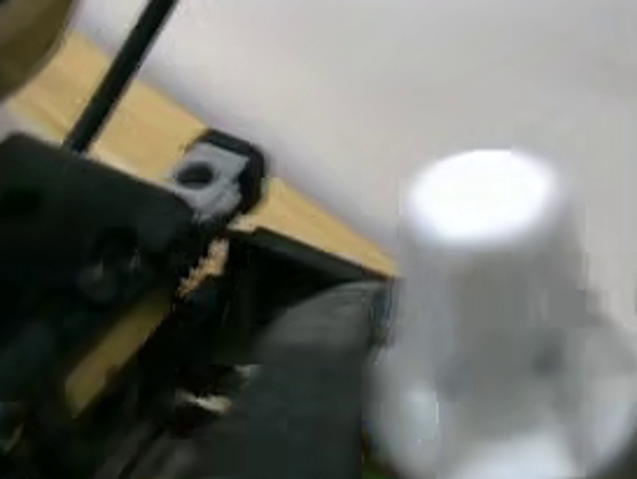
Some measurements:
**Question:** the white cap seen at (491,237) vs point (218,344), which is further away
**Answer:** point (218,344)

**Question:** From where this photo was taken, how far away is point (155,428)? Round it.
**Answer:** 15 centimeters

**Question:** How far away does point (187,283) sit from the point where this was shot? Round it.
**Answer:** 15 centimeters

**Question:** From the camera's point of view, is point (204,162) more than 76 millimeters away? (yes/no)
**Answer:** yes

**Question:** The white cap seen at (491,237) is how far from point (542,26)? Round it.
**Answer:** 24 centimeters

